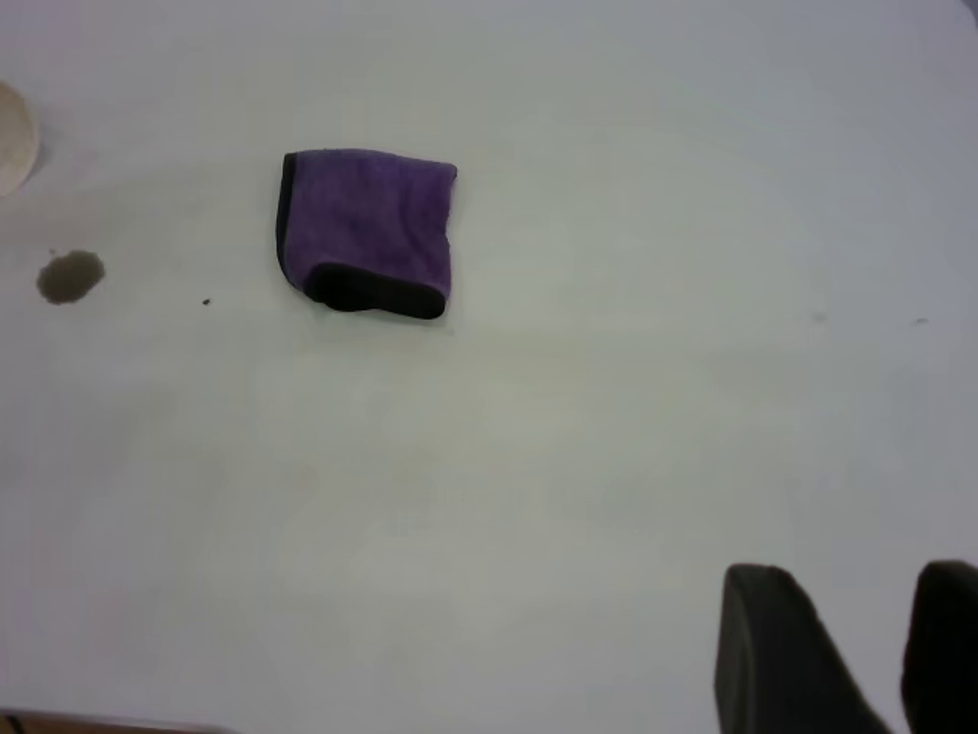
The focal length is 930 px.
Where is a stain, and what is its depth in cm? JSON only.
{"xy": [71, 277], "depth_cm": 57.6}
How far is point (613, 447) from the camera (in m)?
0.517
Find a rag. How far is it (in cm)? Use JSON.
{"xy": [369, 228], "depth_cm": 58.7}
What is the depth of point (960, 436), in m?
0.519
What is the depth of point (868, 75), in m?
0.661
